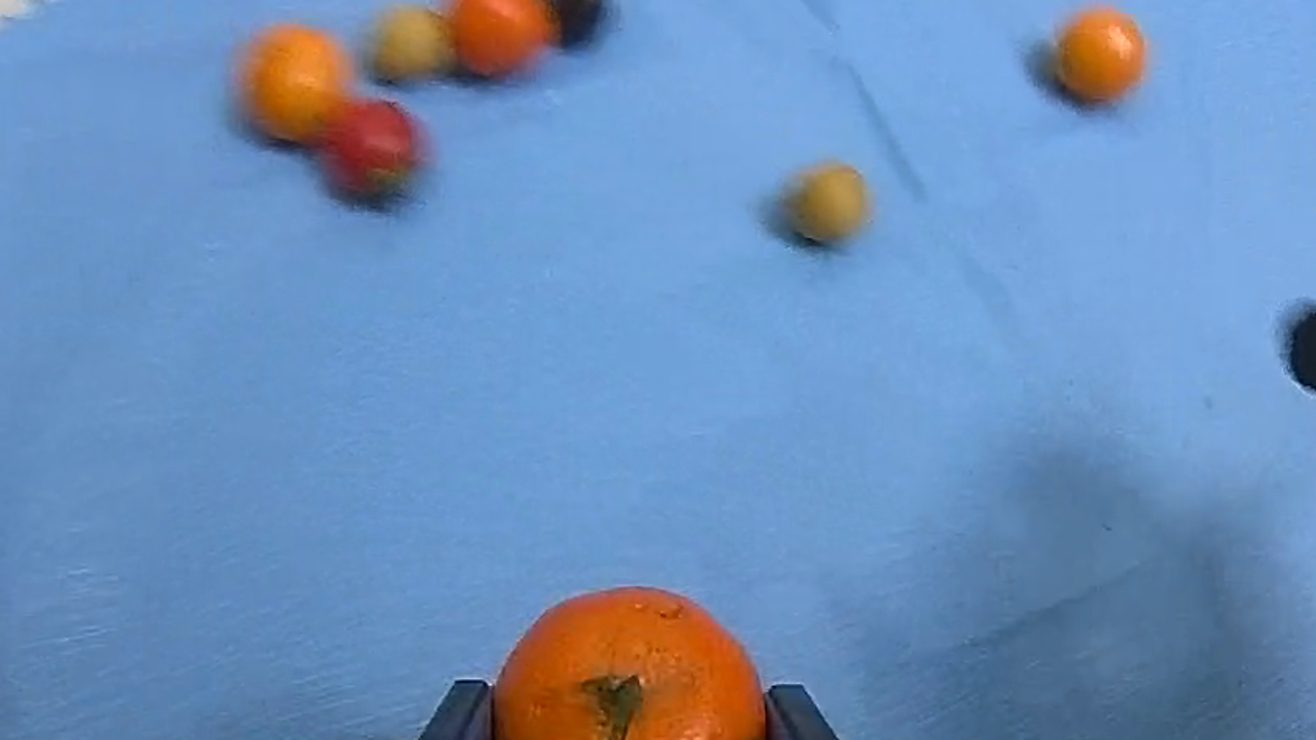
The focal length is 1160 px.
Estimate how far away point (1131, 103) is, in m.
0.418
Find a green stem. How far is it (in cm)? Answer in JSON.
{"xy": [618, 694], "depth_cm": 12.9}
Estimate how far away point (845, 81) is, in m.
0.402
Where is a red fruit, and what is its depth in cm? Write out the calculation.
Location: (375, 146)
Opposite edges: (341, 195), (402, 109)
Size in the image = √((402 - 341)² + (195 - 109)²) = 105 px
Actual size ≈ 3.2 cm
Distance from the camera = focal length × actual size / size in the image = 1160 × 3.2 / 105 = 35.4 cm
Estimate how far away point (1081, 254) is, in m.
0.369
